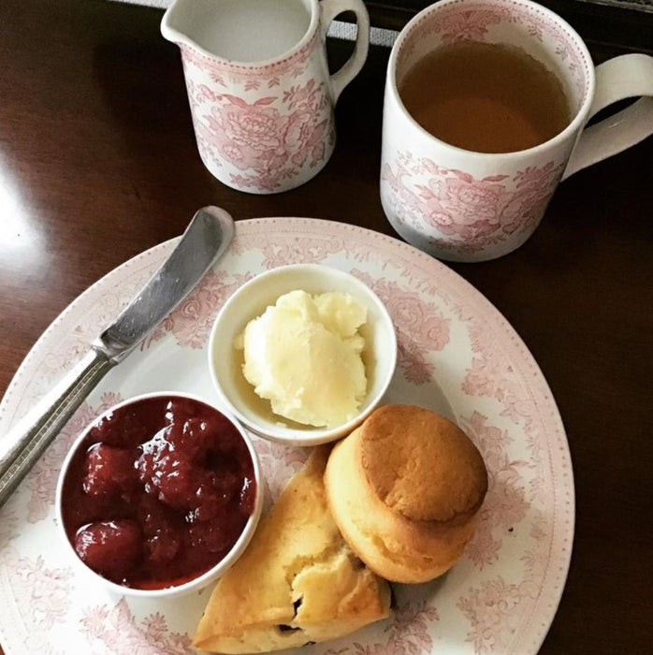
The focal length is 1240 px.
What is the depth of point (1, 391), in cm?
52.1
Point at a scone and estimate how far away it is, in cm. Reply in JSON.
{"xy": [293, 579], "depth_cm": 46.6}
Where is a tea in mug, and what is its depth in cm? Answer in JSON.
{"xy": [485, 97], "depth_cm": 51.9}
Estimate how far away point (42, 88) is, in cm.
59.2
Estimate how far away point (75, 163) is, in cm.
57.4
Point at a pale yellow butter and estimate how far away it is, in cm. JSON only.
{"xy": [308, 356], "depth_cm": 47.9}
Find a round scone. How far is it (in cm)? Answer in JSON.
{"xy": [405, 492], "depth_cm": 44.7}
